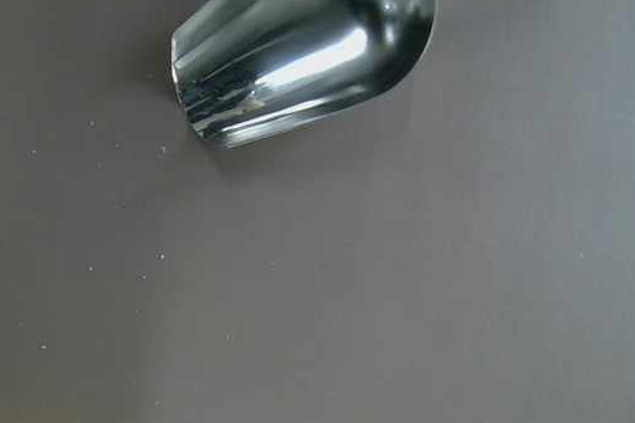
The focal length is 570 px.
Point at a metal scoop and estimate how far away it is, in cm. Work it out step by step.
Location: (267, 62)
Edges: (172, 69), (410, 69)
Size in the image = 410 - 172 = 238 px
Actual size: about 13.2 cm
Distance = focal length * actual size / size in the image = 570 * 13.2 / 238 = 31.6 cm
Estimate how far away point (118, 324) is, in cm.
34.2
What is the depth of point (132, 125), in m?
0.34
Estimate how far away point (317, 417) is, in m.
0.35
